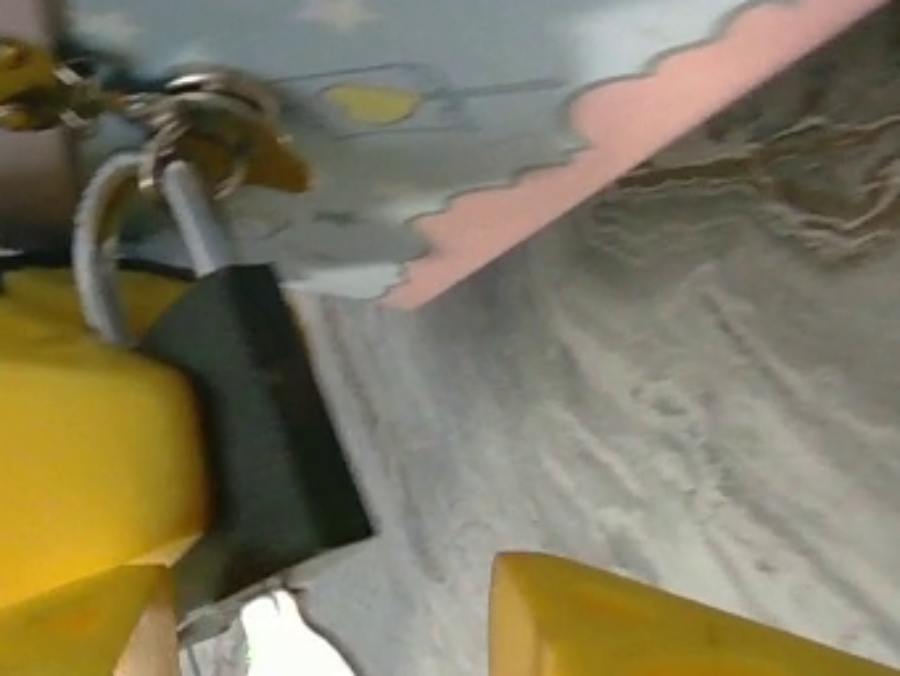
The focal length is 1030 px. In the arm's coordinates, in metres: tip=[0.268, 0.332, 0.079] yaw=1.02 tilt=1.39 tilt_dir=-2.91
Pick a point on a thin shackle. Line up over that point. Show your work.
Thin shackle: pixel (109, 244)
Going straight down, the gripper lands at: (334, 610)
Error right in the picture ~ -0.020 m
Error up in the picture ~ 0.040 m
Picture right, in the arm's axes = (cos(yaw), sin(yaw)) = (cos(1.02), sin(1.02)) = (0.523, 0.852)
Picture up, in the arm's axes = (-sin(yaw), cos(yaw)) = (-0.852, 0.523)
Move = error right * picture right + error up * picture up = -0.020 * (0.523, 0.852) + 0.040 * (-0.852, 0.523) = (-0.045, 0.004) m
Goal = tip + move = (0.268, 0.332) + (-0.045, 0.004) = (0.223, 0.336) m
Length of the move = sqrt((-0.045)**2 + 0.004**2) = 0.045 m
Lined up before the move (within 0.02 m)? 0.045 >= 0.02, so no
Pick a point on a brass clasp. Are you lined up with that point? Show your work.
Brass clasp: pixel (3, 77)
Going straight down, the gripper lands at: (334, 610)
Error right in the picture ~ 0.003 m
Error up in the picture ~ 0.049 m
Picture right, in the arm's axes = (cos(yaw), sin(yaw)) = (cos(1.02), sin(1.02)) = (0.523, 0.852)
Picture up, in the arm's axes = (-sin(yaw), cos(yaw)) = (-0.852, 0.523)
Move = error right * picture right + error up * picture up = 0.003 * (0.523, 0.852) + 0.049 * (-0.852, 0.523) = (-0.040, 0.028) m
Goal = tip + move = (0.268, 0.332) + (-0.040, 0.028) = (0.228, 0.360) m
Length of the move = sqrt((-0.040)**2 + 0.028**2) = 0.049 m
Lined up (within 0.02 m)? 0.049 >= 0.02, so no
